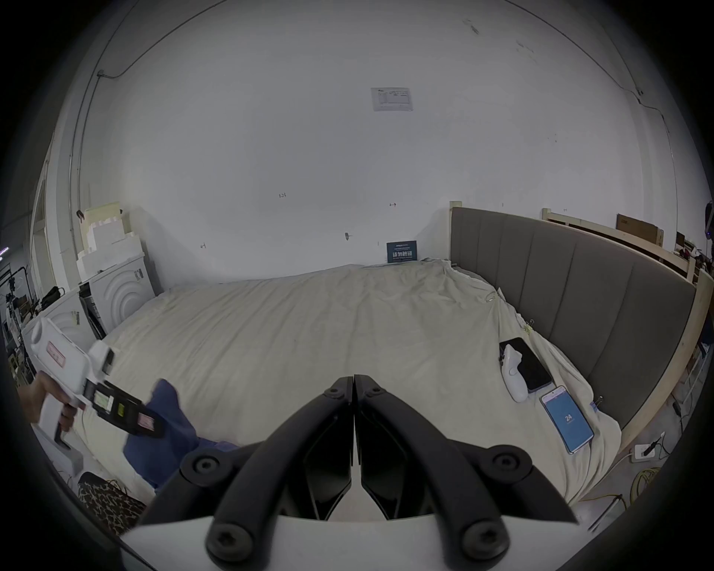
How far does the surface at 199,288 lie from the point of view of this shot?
The camera is 1139 mm from the surface at 199,288.
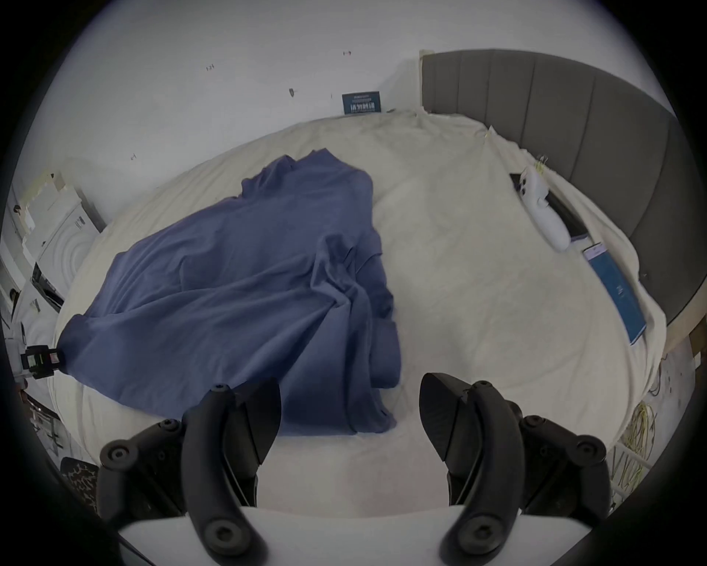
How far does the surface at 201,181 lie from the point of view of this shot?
The camera is 461 mm from the surface at 201,181.
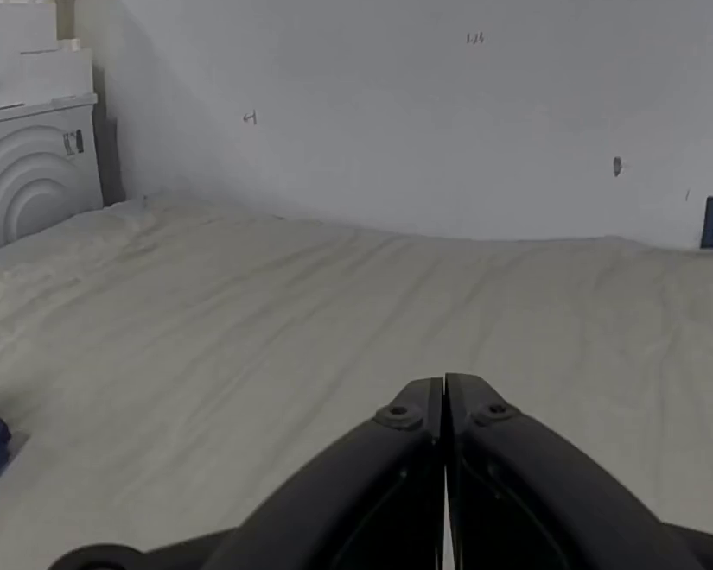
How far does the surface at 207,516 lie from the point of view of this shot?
The camera is 457 mm from the surface at 207,516.
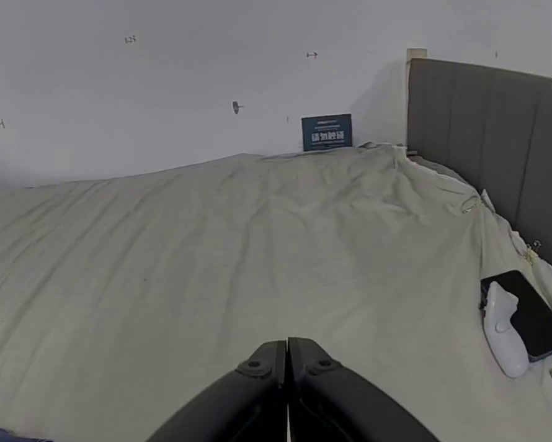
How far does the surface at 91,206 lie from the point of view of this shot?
The camera is 929 mm from the surface at 91,206.
